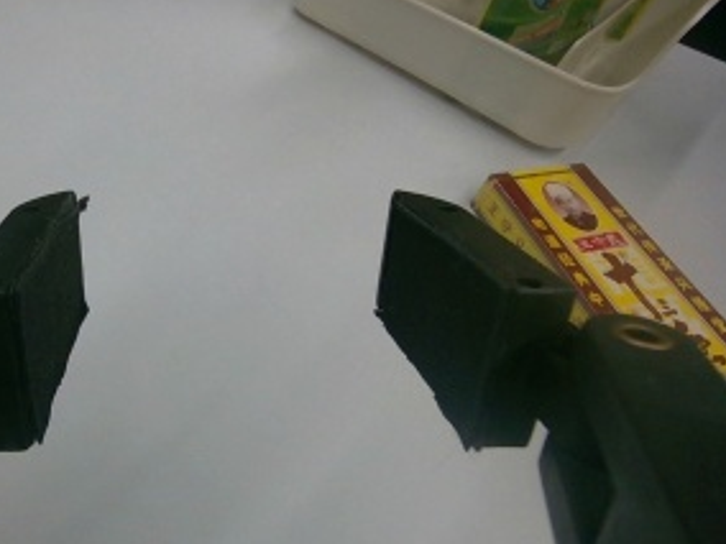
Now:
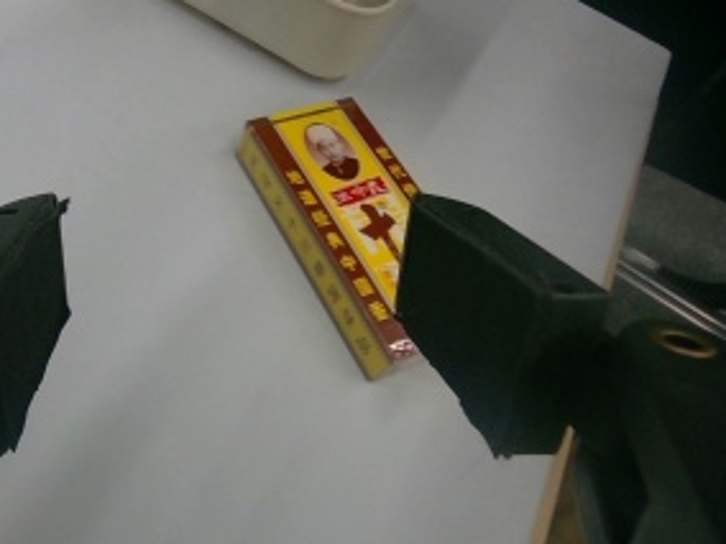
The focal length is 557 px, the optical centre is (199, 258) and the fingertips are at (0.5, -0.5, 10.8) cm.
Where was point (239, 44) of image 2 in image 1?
[465, 116]
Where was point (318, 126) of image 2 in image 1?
[554, 184]
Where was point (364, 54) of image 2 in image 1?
[589, 128]
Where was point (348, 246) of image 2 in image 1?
[595, 285]
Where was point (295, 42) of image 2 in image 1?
[524, 114]
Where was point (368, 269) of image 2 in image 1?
[616, 307]
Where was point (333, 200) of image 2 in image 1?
[576, 246]
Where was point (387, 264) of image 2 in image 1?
[633, 305]
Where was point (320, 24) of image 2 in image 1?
[555, 99]
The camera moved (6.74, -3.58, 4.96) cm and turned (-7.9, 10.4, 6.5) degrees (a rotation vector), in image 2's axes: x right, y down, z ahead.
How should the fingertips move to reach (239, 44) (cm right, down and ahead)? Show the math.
In image 1: (465, 116)
Lens distortion: small
With the camera's turn undone = (465, 116) rotated by (7.9, -10.4, -6.5) degrees = (338, 19)
Parallax in x = 338 - 239 = 99 px
Pixels from centre = 338 - 199 = 139 px
Depth = (focal length · move right - pixels from centre · move ahead) / parallax = (557 · 6.74 - 139 · 4.96) / 99 = (3754.18 - 689.44) / 99 = 3064.74 / 99 = 31.0 cm
Right of the camera = (x - centre x) · depth / focal length = (239 - 199) · 31.0 / 557 = 2.2 cm
Down from the camera = (y - centre y) · depth / focal length = (44 - 258) · 31.0 / 557 = -11.9 cm
From the fingertips = (right, down, depth) - fingertips = (2.2, -11.9, 31.0) - (0.5, -0.5, 10.8) = (1.7, -11.4, 20.2) cm
Between the fingers? no
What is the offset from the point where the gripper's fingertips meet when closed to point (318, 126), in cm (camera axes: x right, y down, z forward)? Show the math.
In image 1: (554, 184)
Lens distortion: small
With the camera's turn undone = (554, 184) rotated by (7.9, -10.4, -6.5) degrees = (420, 82)
Parallax in x = 420 - 318 = 102 px
Pixels from centre = 420 - 199 = 221 px
Depth = (focal length · move right - pixels from centre · move ahead) / parallax = (557 · 6.74 - 221 · 4.96) / 102 = (3754.18 - 1096.16) / 102 = 2658.02 / 102 = 26.1 cm
Right of the camera = (x - centre x) · depth / focal length = (318 - 199) · 26.1 / 557 = 5.6 cm
Down from the camera = (y - centre y) · depth / focal length = (126 - 258) · 26.1 / 557 = -6.2 cm
From the fingertips = (right, down, depth) - fingertips = (5.6, -6.2, 26.1) - (0.5, -0.5, 10.8) = (5.1, -5.7, 15.3) cm
Between the fingers? no
